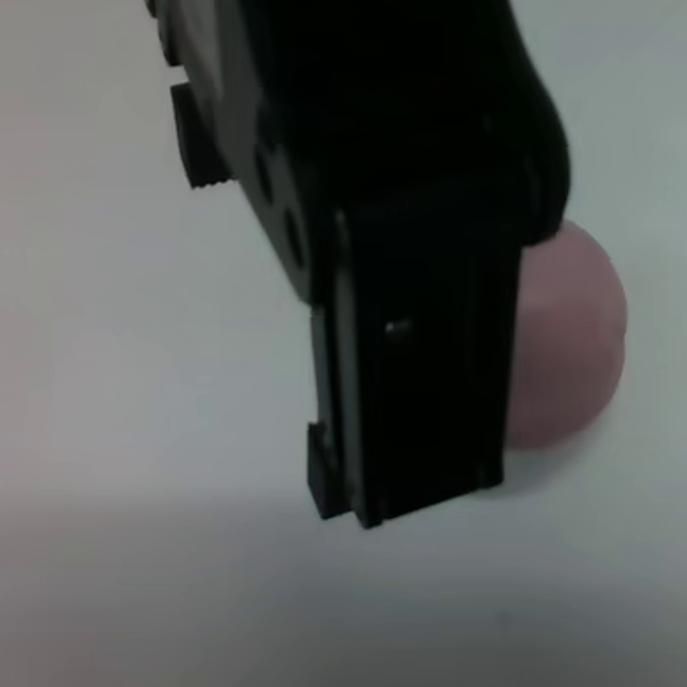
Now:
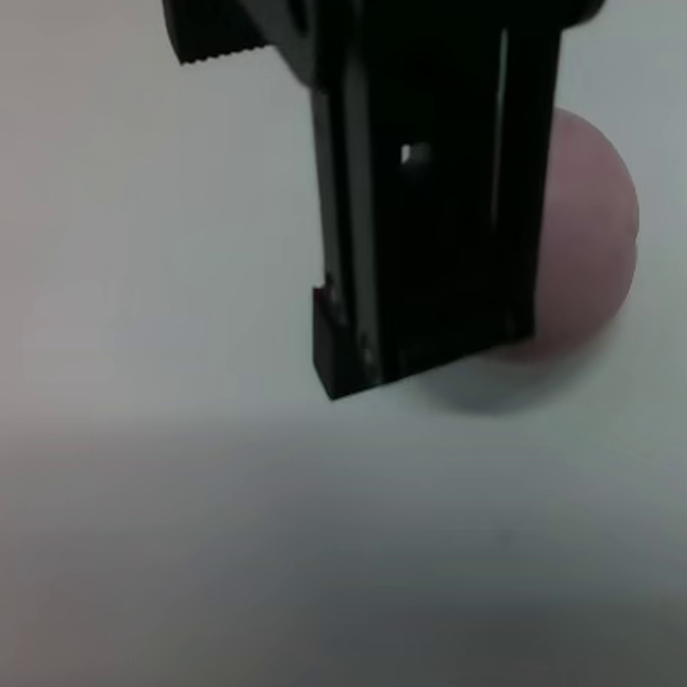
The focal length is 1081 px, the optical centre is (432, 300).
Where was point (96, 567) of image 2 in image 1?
[104, 626]
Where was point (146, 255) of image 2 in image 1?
[156, 328]
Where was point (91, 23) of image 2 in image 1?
[108, 108]
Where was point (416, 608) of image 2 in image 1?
[408, 669]
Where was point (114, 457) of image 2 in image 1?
[123, 520]
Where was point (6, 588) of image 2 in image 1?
[18, 645]
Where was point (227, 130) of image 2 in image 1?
[235, 209]
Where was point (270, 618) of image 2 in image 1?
[268, 678]
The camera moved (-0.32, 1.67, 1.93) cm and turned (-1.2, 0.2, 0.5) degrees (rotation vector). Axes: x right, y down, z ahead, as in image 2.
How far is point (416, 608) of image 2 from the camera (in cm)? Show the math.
Match in image 1: (408, 669)
Lens distortion: small
Without the rotation = (408, 669) rotated by (1.2, -0.2, -0.5) degrees = (408, 644)
Shift in y = 644 - 608 = 36 px
Pixels from centre = 644 - 300 = 344 px
Depth = (focal length * move down - pixels from centre * move ahead) / shift = (1081 * 1.67 - 344 * 1.93) / 36 = (1805.27 - 663.92) / 36 = 1141.35 / 36 = 31.7 cm
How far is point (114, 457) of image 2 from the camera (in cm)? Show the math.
Match in image 1: (123, 520)
Lens distortion: small
Without the rotation = (123, 520) rotated by (1.2, -0.2, -0.5) degrees = (122, 499)
Shift in y = 499 - 457 = 42 px
Pixels from centre = 499 - 300 = 199 px
Depth = (focal length * move down - pixels from centre * move ahead) / shift = (1081 * 1.67 - 199 * 1.93) / 42 = (1805.27 - 384.07) / 42 = 1421.2 / 42 = 33.8 cm
